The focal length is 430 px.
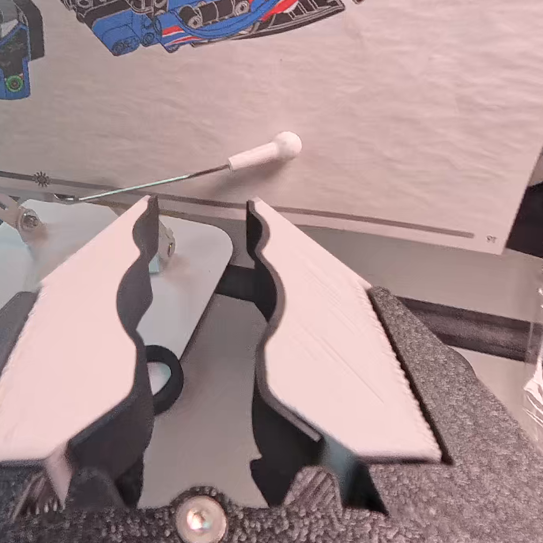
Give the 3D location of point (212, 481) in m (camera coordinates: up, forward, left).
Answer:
(-0.117, 0.248, 0.036)

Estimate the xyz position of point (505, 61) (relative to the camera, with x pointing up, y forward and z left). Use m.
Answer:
(0.064, 0.139, -0.068)

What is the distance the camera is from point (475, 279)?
0.341 m

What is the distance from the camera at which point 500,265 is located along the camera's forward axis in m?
0.349

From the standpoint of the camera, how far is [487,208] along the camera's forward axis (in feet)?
0.523

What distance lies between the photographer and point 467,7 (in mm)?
133

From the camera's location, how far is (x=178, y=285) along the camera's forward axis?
0.331m

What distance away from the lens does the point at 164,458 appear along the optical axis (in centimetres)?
25.5

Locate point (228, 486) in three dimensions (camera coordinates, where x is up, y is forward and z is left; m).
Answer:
(-0.118, 0.248, 0.027)

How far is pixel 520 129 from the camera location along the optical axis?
14.8 centimetres

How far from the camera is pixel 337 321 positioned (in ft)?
0.295

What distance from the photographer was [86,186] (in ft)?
0.507
